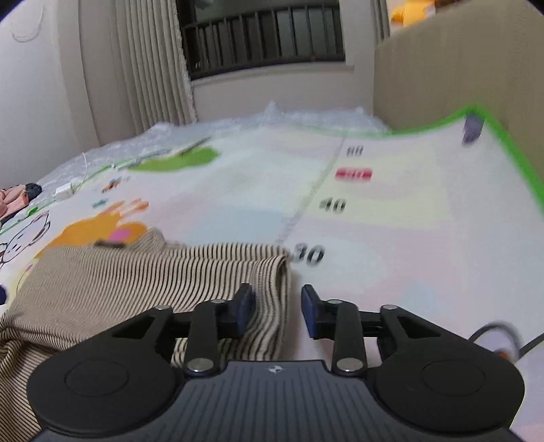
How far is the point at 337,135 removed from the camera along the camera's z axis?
530 millimetres

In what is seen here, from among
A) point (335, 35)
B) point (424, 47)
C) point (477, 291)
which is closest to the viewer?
point (477, 291)

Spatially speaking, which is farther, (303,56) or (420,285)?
(303,56)

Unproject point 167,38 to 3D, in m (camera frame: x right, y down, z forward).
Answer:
(-0.873, -1.567, 1.487)

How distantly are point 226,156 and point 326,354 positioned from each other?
1.434 feet

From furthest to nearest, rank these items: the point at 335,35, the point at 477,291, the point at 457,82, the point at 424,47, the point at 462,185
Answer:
1. the point at 335,35
2. the point at 424,47
3. the point at 457,82
4. the point at 462,185
5. the point at 477,291

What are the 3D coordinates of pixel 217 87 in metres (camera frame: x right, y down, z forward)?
(-0.460, -1.157, 1.786)

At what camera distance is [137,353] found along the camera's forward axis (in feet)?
0.18

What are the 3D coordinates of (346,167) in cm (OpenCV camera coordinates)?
(11.6, -10.3, 38.9)

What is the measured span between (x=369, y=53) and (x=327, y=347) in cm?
196.4

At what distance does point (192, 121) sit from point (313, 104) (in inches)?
39.01

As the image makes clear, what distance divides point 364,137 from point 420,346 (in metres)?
0.50

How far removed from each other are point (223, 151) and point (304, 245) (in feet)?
1.25

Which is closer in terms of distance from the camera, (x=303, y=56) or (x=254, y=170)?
(x=254, y=170)

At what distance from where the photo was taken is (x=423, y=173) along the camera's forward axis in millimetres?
303

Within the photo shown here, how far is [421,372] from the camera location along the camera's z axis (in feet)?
0.15

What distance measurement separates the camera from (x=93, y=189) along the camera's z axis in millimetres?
513

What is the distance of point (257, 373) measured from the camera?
0.05 meters

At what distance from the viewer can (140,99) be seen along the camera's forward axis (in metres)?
1.80

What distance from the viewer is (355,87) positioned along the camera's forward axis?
1594 millimetres

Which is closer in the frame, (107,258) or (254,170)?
(107,258)

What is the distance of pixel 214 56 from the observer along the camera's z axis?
1.75 metres

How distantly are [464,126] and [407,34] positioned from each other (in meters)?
0.42
